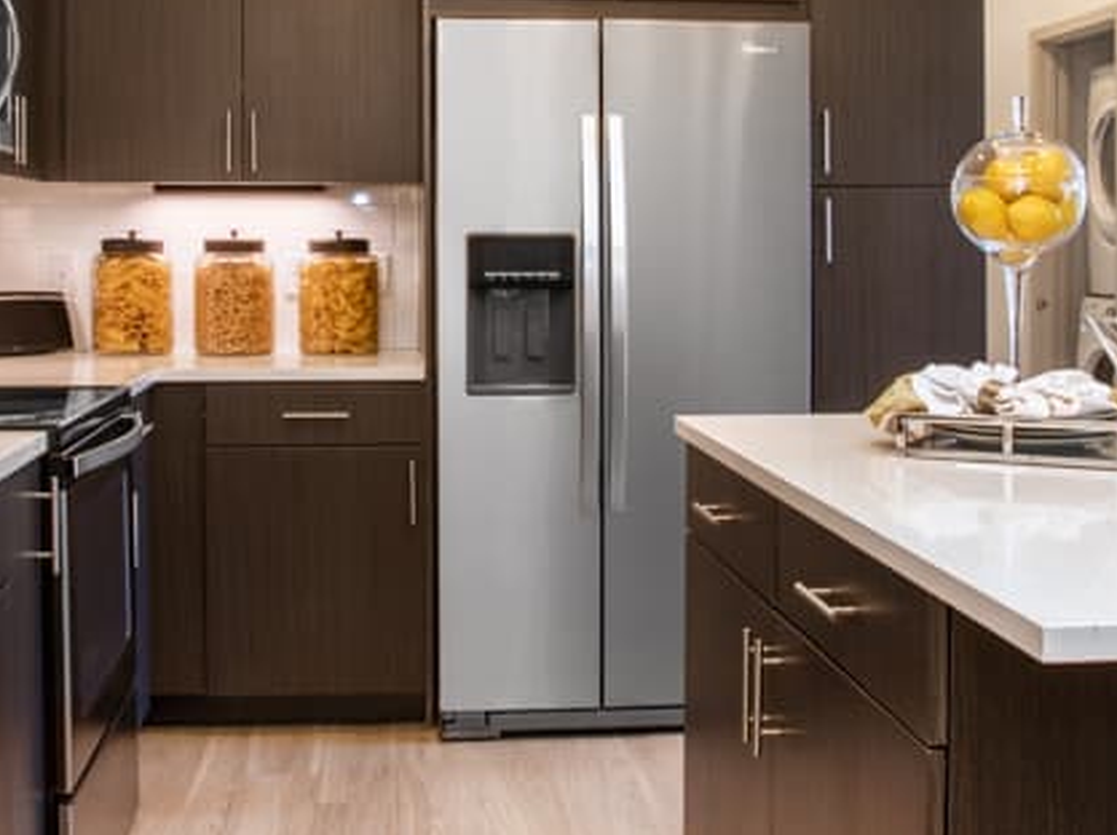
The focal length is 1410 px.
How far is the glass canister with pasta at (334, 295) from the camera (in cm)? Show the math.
Edges: (338, 234), (338, 357)
Physical size: about 32.3 cm
Size in the image = 357 - 234 = 123 px
Distance from the camera = focal length * physical size / size in the image = 1410 * 32.3 / 123 = 370.3 cm
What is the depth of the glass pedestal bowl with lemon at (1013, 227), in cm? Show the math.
Edges: (1017, 97), (1018, 372)
Physical size: about 36.8 cm
Size in the image = sqrt((1018 - 1017)^2 + (372 - 97)^2) = 275 px
Distance from the camera = focal length * physical size / size in the image = 1410 * 36.8 / 275 = 188.7 cm
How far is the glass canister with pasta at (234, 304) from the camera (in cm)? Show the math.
Edges: (232, 235), (232, 358)
Physical size: about 32.1 cm
Size in the image = 358 - 235 = 123 px
Distance from the camera = focal length * physical size / size in the image = 1410 * 32.1 / 123 = 368.0 cm
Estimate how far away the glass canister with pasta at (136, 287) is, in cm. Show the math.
Edges: (132, 233), (131, 356)
Physical size: about 32.0 cm
Size in the image = sqrt((132 - 131)^2 + (356 - 233)^2) = 123 px
Distance from the camera = focal length * physical size / size in the image = 1410 * 32.0 / 123 = 366.8 cm
